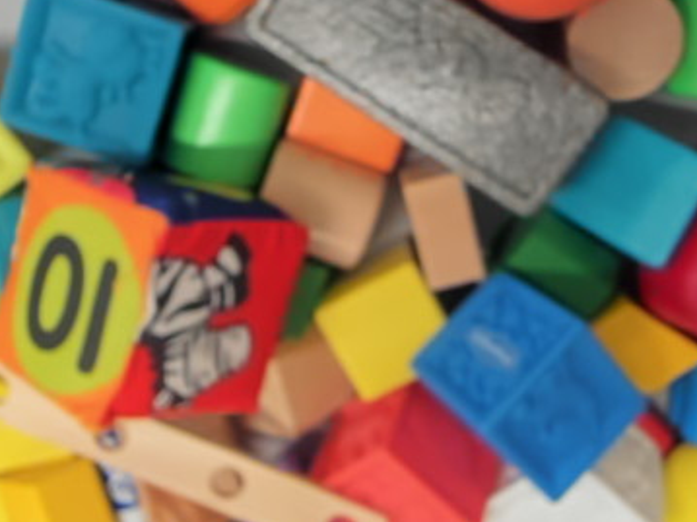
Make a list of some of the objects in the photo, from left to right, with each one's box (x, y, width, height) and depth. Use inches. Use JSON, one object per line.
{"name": "yellow square block", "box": [315, 246, 132, 154], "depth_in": 15.3}
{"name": "blue block", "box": [414, 274, 231, 225], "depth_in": 13.7}

